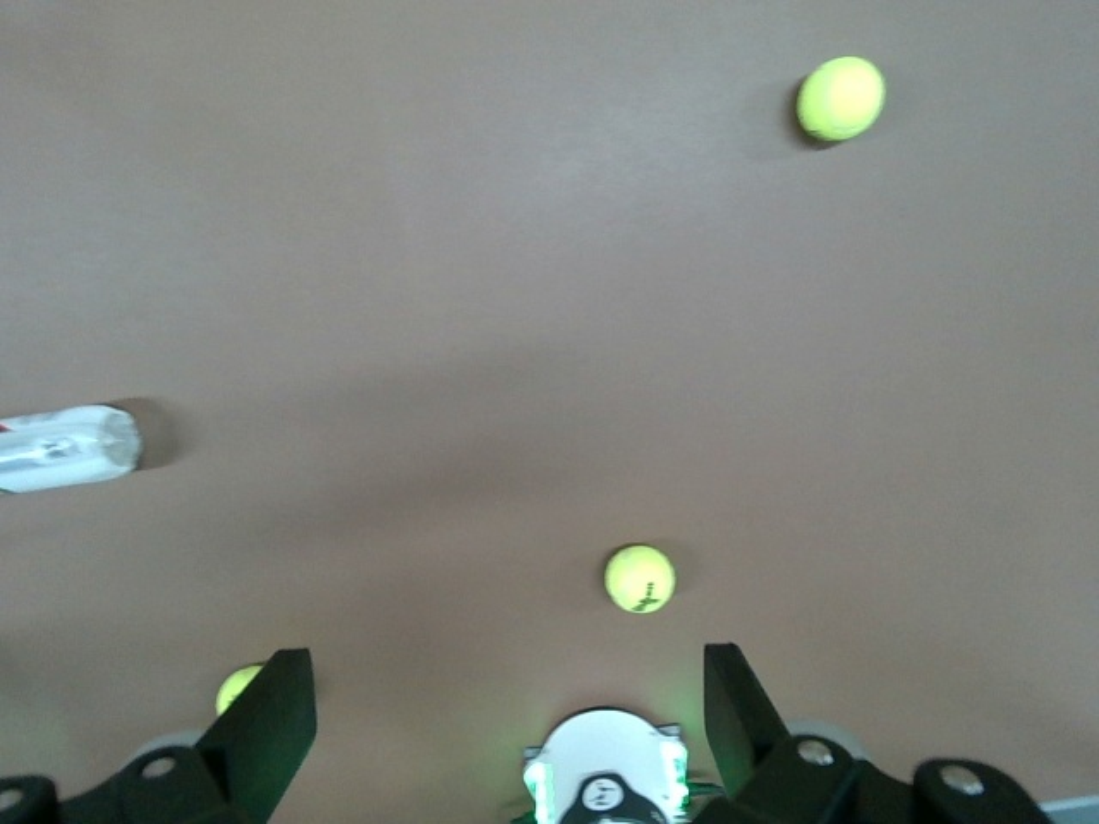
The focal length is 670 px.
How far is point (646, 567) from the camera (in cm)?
66.3
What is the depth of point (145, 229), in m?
0.63
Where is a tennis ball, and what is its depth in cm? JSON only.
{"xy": [639, 579], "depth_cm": 65.7}
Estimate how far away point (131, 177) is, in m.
0.62
